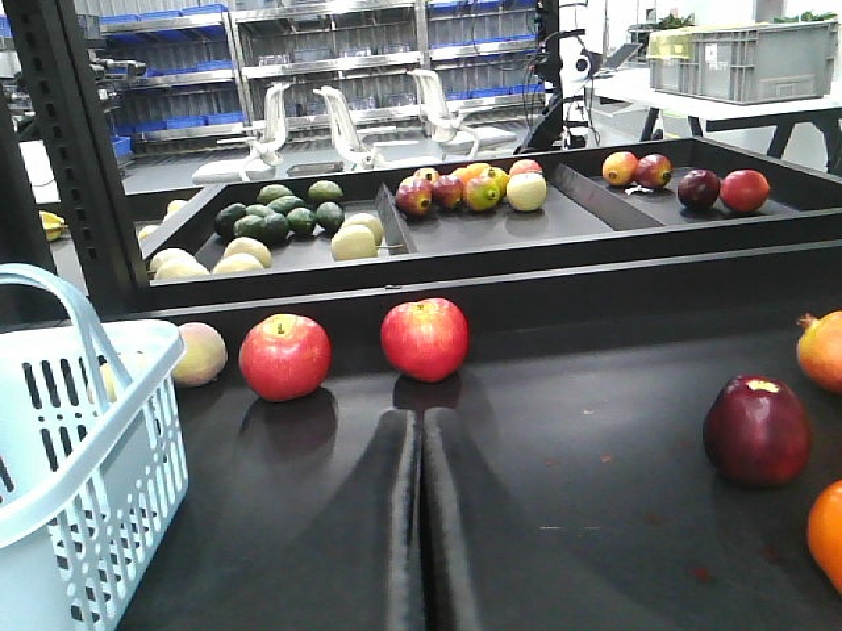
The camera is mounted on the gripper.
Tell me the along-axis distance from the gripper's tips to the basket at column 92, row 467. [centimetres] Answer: 22.3 centimetres
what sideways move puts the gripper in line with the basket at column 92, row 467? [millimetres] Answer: Left 187 millimetres
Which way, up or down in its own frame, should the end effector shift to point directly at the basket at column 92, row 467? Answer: Down
